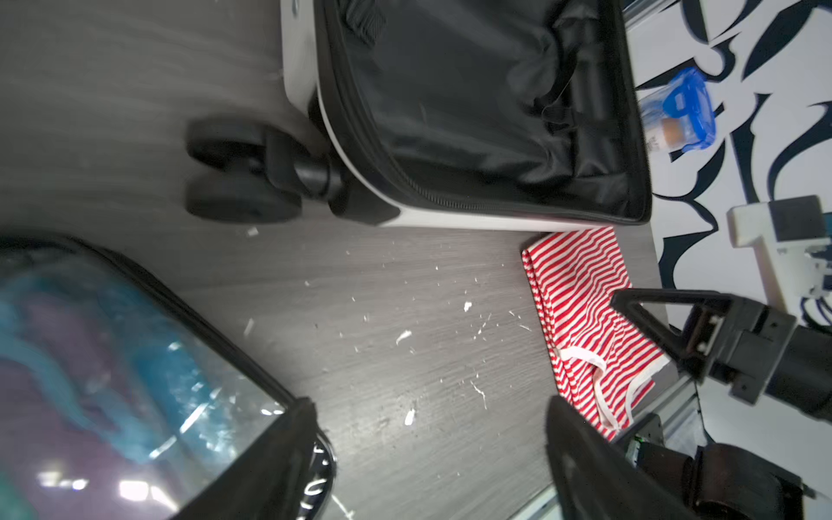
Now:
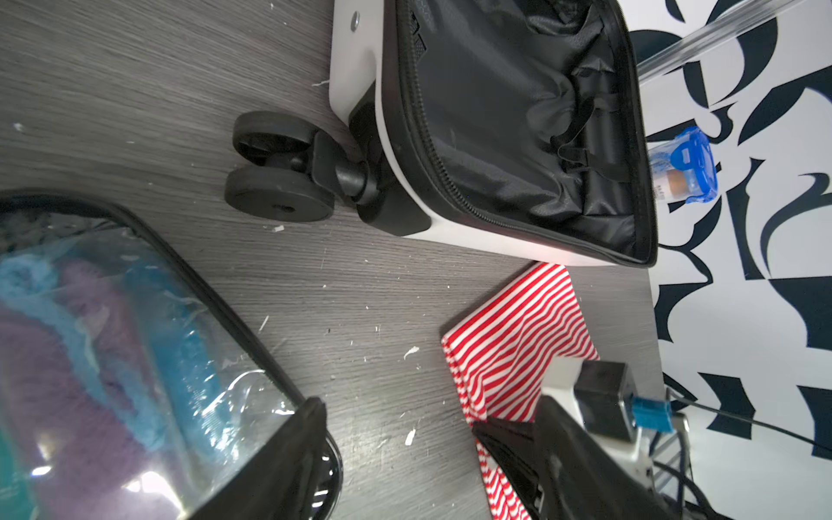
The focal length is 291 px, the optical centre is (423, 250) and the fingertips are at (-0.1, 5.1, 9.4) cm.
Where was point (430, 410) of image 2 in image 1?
[428, 389]
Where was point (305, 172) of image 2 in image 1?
[263, 174]
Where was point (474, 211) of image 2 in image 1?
[431, 198]
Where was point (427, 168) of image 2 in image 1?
[375, 160]
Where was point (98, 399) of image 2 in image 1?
[78, 424]
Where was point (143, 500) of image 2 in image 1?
[139, 508]
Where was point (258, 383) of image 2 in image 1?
[245, 387]
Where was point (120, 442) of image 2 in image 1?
[108, 460]
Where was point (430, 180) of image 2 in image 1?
[381, 172]
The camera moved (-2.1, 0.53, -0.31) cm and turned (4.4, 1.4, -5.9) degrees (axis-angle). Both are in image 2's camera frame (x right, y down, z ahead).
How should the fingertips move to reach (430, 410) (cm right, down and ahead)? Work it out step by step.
In image 1: (428, 389)
Lens distortion: small
With the camera's turn undone = (428, 389) rotated by (-4.4, -1.4, 5.9) degrees = (405, 417)
Shift in x = 405 - 430 = -25 px
Pixels from centre = 405 - 423 = -18 px
Depth = (focal length * move right - pixels from centre * move ahead) / shift = (291 * (-2.1) - (-18) * (-0.31)) / (-25) = (-611.1 - 5.58) / (-25) = -616.68 / (-25) = 24.7 cm
Right of the camera ≈ 0.6 cm
Down from the camera ≈ 12.7 cm
Offset = (right, down, depth) - fingertips = (0.6, 12.7, 24.7) - (-0.1, 5.1, 9.4) = (0.7, 7.6, 15.3) cm
Between the fingers? no
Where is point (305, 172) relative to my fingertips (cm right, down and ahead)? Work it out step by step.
In image 1: (263, 174)
Lens distortion: small
With the camera's turn undone = (263, 174) rotated by (-4.4, -1.4, 5.9) degrees = (264, 180)
Shift in x = 264 - 305 = -41 px
Pixels from centre = 264 - 423 = -159 px
Depth = (focal length * move right - pixels from centre * move ahead) / shift = (291 * (-2.1) - (-159) * (-0.31)) / (-41) = (-611.1 - 49.29) / (-41) = -660.39 / (-41) = 16.1 cm
Right of the camera ≈ -6.5 cm
Down from the camera ≈ -4.1 cm
Offset = (right, down, depth) - fingertips = (-6.5, -4.1, 16.1) - (-0.1, 5.1, 9.4) = (-6.4, -9.2, 6.7) cm
Between the fingers? no
